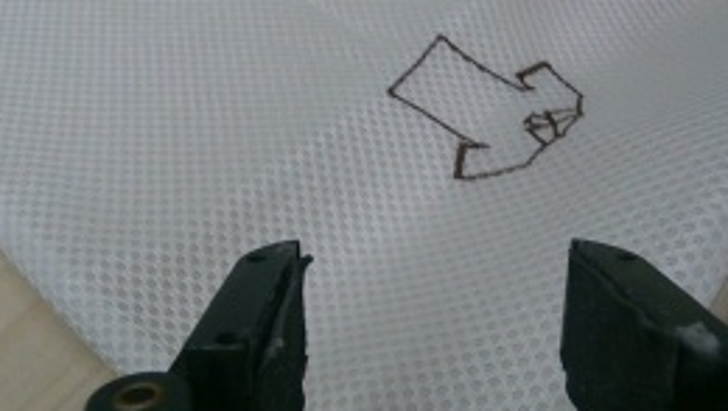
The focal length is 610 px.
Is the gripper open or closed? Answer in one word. Open
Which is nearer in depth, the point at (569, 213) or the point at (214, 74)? The point at (569, 213).
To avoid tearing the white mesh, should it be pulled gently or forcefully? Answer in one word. Gently
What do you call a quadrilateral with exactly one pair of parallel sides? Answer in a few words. A trapezoid (or trapezium)
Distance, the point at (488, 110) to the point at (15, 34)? Approx. 0.177 meters.
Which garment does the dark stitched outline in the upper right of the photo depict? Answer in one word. Shirt
